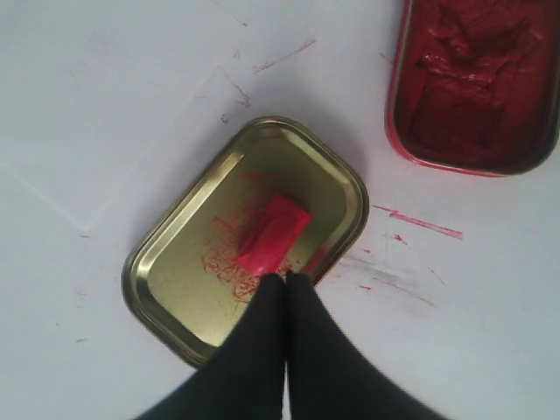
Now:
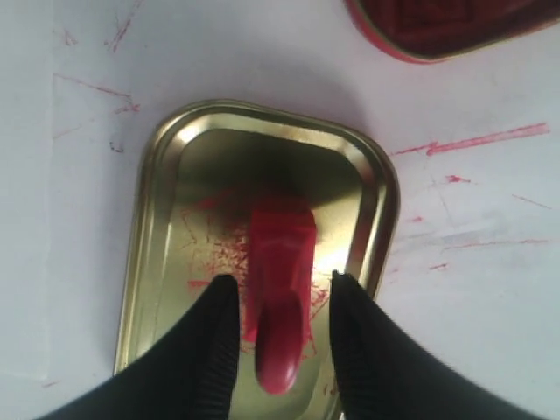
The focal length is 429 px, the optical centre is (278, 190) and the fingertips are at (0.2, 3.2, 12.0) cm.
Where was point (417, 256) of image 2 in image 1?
[356, 274]
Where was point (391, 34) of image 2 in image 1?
[402, 138]
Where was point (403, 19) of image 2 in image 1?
[410, 134]
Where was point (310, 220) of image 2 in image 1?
[306, 214]
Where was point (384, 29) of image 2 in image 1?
[400, 133]
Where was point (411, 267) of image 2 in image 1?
[349, 279]
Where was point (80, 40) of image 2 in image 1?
[242, 59]
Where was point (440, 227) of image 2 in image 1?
[377, 263]
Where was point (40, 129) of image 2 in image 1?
[191, 87]
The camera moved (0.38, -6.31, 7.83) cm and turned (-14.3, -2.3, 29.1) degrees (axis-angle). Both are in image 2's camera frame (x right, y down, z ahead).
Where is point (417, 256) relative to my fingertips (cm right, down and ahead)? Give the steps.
In image 1: (356, 274)
Lens distortion: small
Corrected for the turn = (356, 274) rotated by (14.3, 2.3, -29.1) degrees = (377, 118)
Parallax in y = 118 - 256 = -138 px
Pixels from centre = 118 - 190 = -72 px
Depth = (focal length * move down - pixels from centre * move ahead) / parallax = (429 * (-6.31) - (-72) * 7.83) / (-138) = (-2706.99 - (-563.76)) / (-138) = -2143.23 / (-138) = 15.5 cm
Right of the camera = (x - centre x) * depth / focal length = (417 - 278) * 15.5 / 429 = 5.0 cm
Down from the camera = (y - centre y) * depth / focal length = (256 - 190) * 15.5 / 429 = 2.4 cm
Offset = (right, down, depth) - fingertips = (5.0, 2.4, 15.5) - (0.2, 3.2, 12.0) = (4.8, -0.8, 3.5) cm
If I closed now, would that point be between the fingertips? no
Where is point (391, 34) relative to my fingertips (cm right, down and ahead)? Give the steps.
In image 1: (402, 138)
Lens distortion: small
Corrected for the turn = (402, 138) rotated by (14.3, 2.3, -29.1) degrees = (358, -39)
Parallax in y = -39 - 34 = -73 px
Pixels from centre = -39 - 190 = -229 px
Depth = (focal length * move down - pixels from centre * move ahead) / parallax = (429 * (-6.31) - (-229) * 7.83) / (-73) = (-2706.99 - (-1793.07)) / (-73) = -913.92 / (-73) = 12.5 cm
Right of the camera = (x - centre x) * depth / focal length = (391 - 278) * 12.5 / 429 = 3.3 cm
Down from the camera = (y - centre y) * depth / focal length = (34 - 190) * 12.5 / 429 = -4.5 cm
Offset = (right, down, depth) - fingertips = (3.3, -4.5, 12.5) - (0.2, 3.2, 12.0) = (3.1, -7.7, 0.5) cm
If I closed now, would that point be between the fingertips? no
